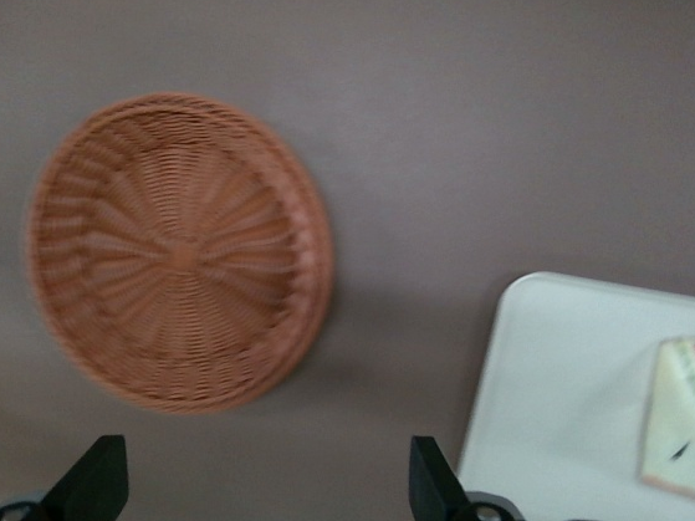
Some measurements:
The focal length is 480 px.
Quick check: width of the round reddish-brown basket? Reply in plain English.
About 289 millimeters, judging by the image.
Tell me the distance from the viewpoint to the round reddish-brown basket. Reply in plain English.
Looks like 479 millimeters.
